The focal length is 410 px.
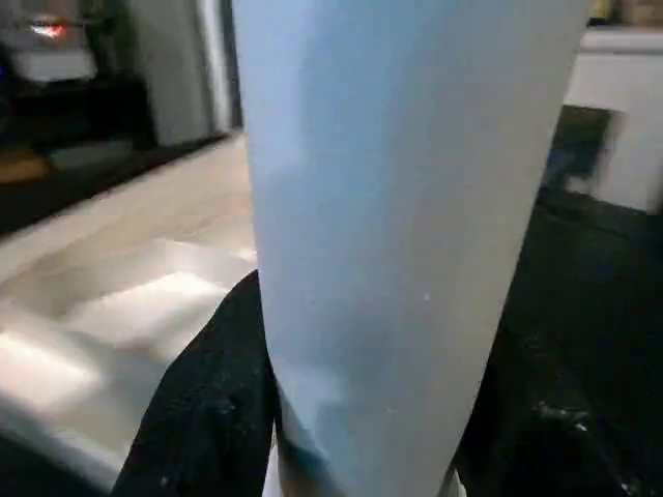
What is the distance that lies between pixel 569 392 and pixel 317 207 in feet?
0.152

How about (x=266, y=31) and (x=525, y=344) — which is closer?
(x=266, y=31)

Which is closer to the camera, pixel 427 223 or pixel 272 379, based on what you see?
pixel 427 223

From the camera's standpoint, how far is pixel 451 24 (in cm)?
4.0

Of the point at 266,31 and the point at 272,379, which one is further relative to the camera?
the point at 272,379

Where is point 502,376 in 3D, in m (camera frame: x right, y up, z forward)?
(0.029, -0.021, 0.068)

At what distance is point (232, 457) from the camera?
0.198 ft

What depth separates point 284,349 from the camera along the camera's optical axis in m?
0.066

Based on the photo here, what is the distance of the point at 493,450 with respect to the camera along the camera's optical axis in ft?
0.223

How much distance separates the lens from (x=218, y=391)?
6.0 centimetres

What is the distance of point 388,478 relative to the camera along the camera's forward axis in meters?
0.072

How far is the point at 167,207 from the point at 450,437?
45.0 centimetres

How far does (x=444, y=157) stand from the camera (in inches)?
1.81

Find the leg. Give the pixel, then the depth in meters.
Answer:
(404, 207), 0.048 meters

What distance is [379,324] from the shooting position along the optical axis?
56mm

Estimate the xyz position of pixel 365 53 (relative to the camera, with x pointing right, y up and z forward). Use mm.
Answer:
(3, 20, 41)

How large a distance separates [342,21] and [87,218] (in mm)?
449

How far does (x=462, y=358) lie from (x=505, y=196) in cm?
2.6
